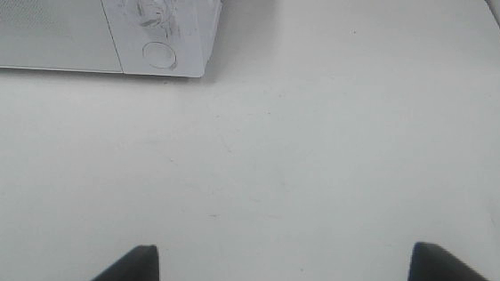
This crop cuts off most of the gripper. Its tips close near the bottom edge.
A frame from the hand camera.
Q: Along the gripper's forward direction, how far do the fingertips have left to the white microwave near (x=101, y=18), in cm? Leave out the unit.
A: 38.6
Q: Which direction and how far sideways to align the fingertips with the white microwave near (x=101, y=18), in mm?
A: 179 left
